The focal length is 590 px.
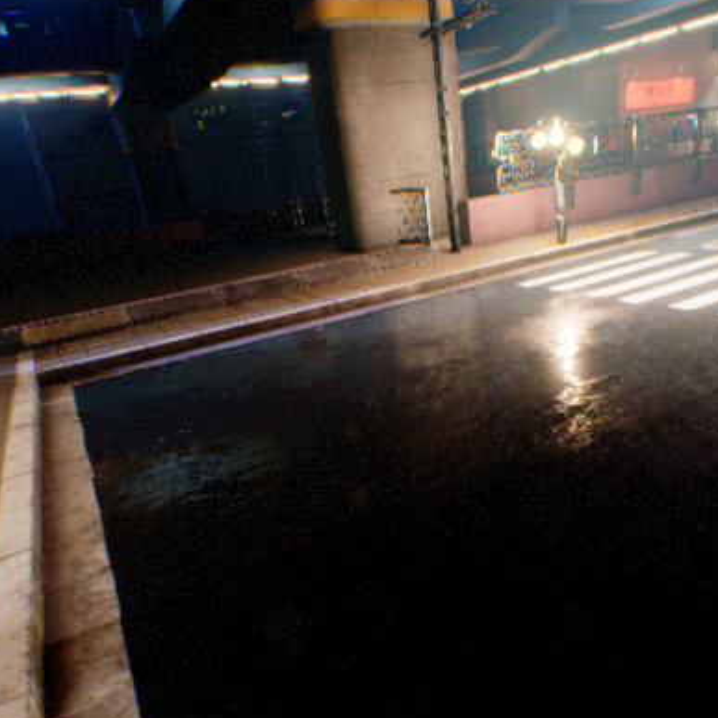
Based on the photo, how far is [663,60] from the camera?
39.9 m

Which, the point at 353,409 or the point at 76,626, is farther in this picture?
the point at 353,409

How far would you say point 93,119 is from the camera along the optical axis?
49108 millimetres

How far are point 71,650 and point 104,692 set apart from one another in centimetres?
45

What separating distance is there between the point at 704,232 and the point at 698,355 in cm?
830

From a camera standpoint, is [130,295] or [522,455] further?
[130,295]

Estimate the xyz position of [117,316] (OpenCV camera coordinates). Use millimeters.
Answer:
(-4126, -665, 10738)

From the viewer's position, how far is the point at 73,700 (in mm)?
2731

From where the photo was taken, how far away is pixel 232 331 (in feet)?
30.5

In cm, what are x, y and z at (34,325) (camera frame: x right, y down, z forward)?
(-542, -49, 1054)

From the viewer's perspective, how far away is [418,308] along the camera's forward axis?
377 inches

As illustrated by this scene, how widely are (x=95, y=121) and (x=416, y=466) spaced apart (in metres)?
52.6

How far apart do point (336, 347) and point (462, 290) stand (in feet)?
11.0

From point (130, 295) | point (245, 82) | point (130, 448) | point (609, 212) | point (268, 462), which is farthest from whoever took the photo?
point (245, 82)

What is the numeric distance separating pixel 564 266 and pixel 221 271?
7870mm

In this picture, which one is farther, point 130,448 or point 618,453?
point 130,448

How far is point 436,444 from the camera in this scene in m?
4.76

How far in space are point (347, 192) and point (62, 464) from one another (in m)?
9.76

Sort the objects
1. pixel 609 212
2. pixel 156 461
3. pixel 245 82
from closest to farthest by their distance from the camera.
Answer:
pixel 156 461 → pixel 609 212 → pixel 245 82

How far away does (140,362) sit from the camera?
877 cm

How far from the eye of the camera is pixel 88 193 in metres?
53.1

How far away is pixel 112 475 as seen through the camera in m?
5.18

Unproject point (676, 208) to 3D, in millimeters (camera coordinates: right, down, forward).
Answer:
(8301, -3839, 15355)
